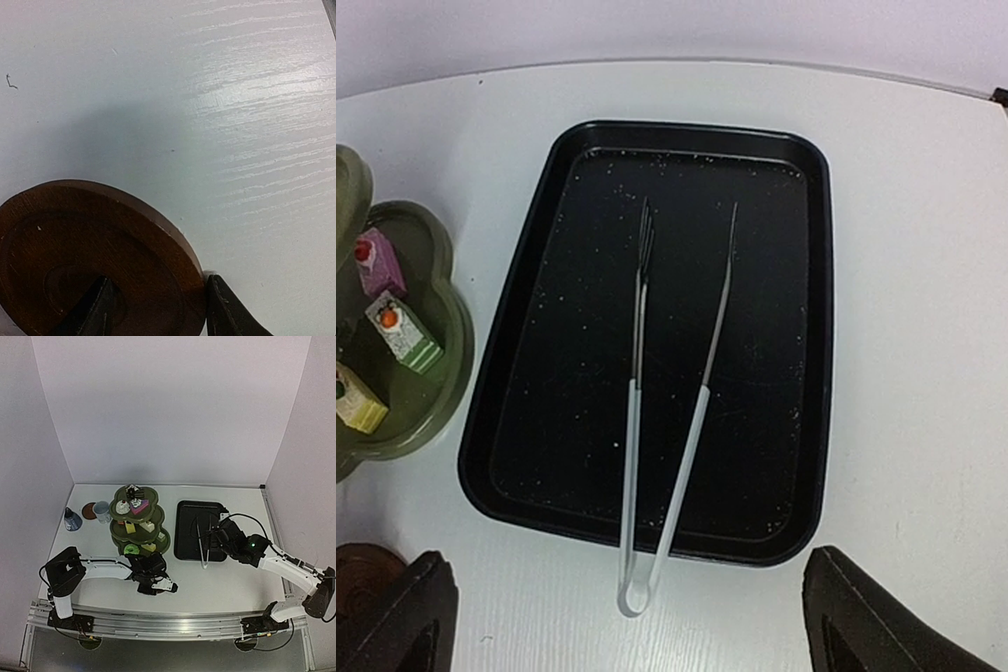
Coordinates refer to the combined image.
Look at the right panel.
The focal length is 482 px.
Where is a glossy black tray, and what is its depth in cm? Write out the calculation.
Location: (820, 281)
Endpoints: (496, 314), (831, 358)
Span in pixels = √((831 − 496)² + (358 − 314)²) = 338 px
Real span ≈ 24.0 cm
Distance = focal length × real span ÷ span in pixels = 482 × 24.0 ÷ 338 = 34.2 cm
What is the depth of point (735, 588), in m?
0.278
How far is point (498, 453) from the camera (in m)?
0.330
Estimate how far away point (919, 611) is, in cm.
25.2
